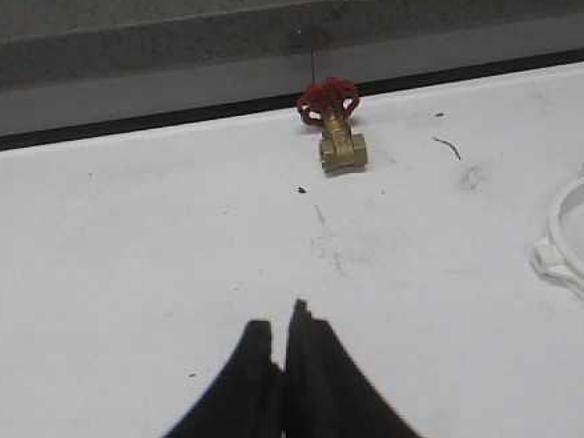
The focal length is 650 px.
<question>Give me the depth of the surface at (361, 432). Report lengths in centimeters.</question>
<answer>8.2cm or so.</answer>
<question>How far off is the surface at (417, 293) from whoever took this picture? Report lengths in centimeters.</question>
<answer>Maybe 41.3cm.</answer>
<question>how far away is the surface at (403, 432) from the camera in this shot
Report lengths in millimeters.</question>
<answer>About 83mm from the camera.</answer>
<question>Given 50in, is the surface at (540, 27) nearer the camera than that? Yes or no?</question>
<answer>yes</answer>
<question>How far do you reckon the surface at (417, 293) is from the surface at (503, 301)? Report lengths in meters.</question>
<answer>It's about 0.052m.</answer>
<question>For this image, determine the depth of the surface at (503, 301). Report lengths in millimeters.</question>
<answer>404mm from the camera.</answer>
